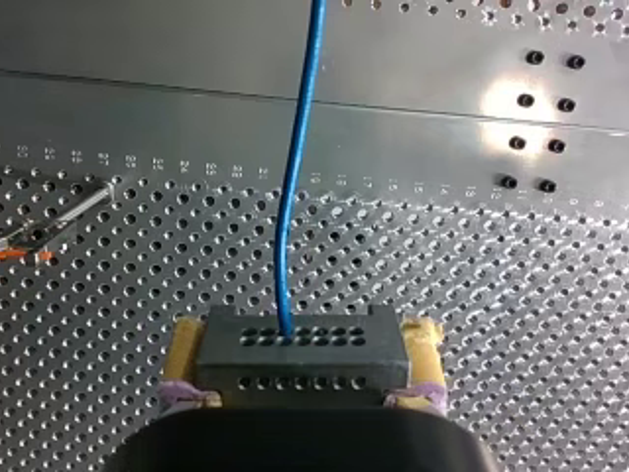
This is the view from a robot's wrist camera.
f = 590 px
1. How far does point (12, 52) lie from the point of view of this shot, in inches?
About 16 in
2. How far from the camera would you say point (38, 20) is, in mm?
About 395 mm
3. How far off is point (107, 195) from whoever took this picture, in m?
About 0.42 m
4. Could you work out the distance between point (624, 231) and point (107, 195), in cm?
About 38 cm
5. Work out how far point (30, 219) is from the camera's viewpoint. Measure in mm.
About 426 mm
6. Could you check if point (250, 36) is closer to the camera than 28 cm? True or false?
False
